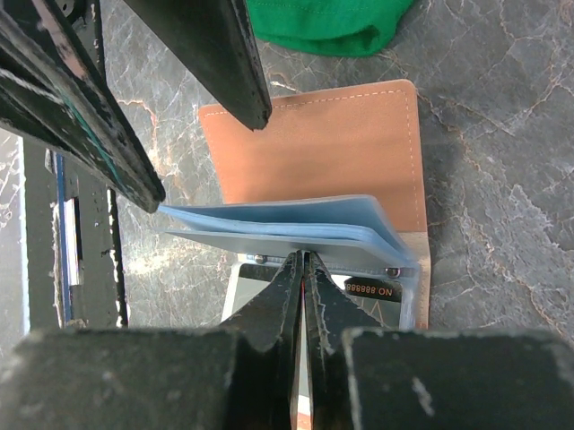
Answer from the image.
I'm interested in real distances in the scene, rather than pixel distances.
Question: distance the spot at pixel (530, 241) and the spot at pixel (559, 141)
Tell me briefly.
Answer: Somewhere around 3.9 centimeters.

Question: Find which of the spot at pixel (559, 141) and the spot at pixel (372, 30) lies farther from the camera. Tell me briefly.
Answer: The spot at pixel (372, 30).

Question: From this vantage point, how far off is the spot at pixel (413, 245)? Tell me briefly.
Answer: It's 15.9 centimeters away.

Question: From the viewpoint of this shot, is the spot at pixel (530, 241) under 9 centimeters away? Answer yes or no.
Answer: no

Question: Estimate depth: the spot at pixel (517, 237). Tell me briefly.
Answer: Looks like 14.6 centimeters.

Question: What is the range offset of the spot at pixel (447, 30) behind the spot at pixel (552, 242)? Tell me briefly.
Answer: 3.0 centimeters more distance.

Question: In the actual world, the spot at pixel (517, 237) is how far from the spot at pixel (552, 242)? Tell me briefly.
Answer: Close to 1.2 centimeters.

